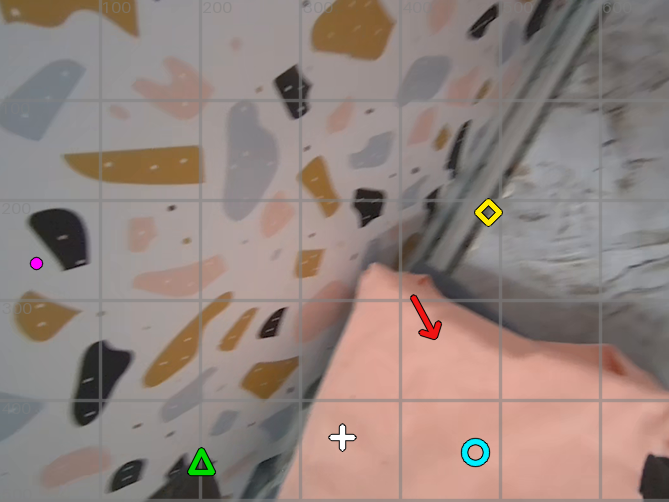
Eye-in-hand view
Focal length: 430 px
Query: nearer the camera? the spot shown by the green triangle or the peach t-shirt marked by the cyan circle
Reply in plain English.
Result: From the camera's viewpoint, the closer of the spot shown by the green triangle and the peach t-shirt marked by the cyan circle is the peach t-shirt marked by the cyan circle.
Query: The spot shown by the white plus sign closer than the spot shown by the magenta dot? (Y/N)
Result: N.
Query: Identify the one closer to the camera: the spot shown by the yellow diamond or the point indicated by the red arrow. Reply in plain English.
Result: Out of the spot shown by the yellow diamond and the point indicated by the red arrow, closest to the camera is the point indicated by the red arrow.
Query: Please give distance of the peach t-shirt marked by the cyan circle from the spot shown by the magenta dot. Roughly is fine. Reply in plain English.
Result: The peach t-shirt marked by the cyan circle and the spot shown by the magenta dot sit about 10 inches from each other.
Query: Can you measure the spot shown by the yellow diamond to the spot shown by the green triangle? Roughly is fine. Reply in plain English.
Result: A straight line from the spot shown by the yellow diamond to the spot shown by the green triangle would be 11 inches long.
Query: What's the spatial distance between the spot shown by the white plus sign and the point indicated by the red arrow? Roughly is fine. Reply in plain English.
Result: The distance separating the spot shown by the white plus sign and the point indicated by the red arrow is roughly 4 inches.
